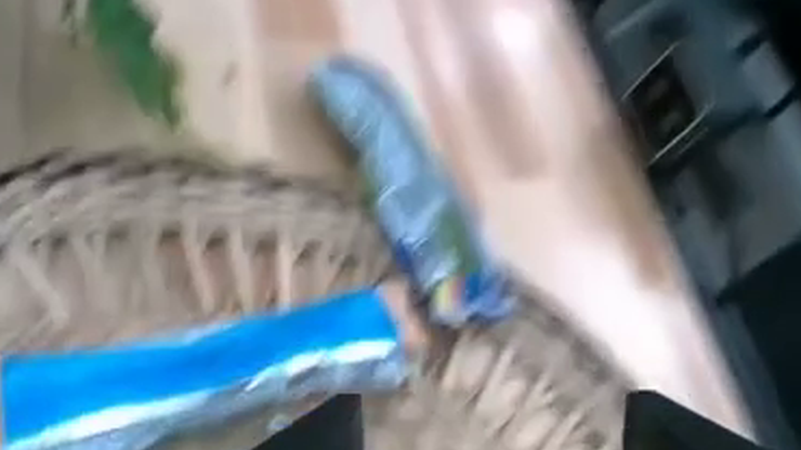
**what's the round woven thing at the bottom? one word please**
basket

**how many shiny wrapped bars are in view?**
there are two shiny wrapped bars.

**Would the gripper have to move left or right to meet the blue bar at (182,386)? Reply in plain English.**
Left!

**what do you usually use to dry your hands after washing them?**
a towel

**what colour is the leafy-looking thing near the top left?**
green

